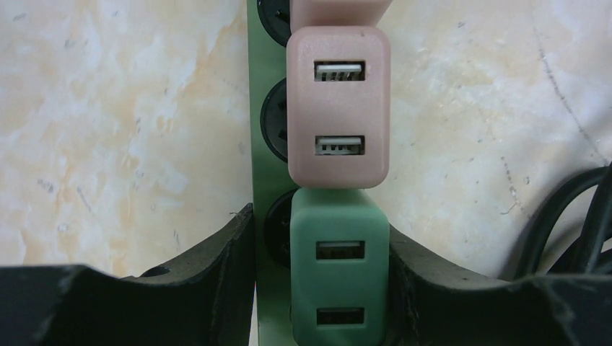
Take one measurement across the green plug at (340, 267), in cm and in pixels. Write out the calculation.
Actual span ≈ 2.4 cm
Endpoints: (291, 267), (387, 267)
Span in pixels = 387 - 291 = 96 px
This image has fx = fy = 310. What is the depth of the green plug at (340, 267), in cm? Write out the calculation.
Depth = focal length * actual span / span in pixels = 310 * 2.4 / 96 = 7.8 cm
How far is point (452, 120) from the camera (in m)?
0.145
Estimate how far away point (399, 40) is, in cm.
14.4
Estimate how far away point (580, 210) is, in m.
0.142
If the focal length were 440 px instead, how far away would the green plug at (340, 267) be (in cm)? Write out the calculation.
Depth = focal length * actual span / span in pixels = 440 * 2.4 / 96 = 11.0 cm
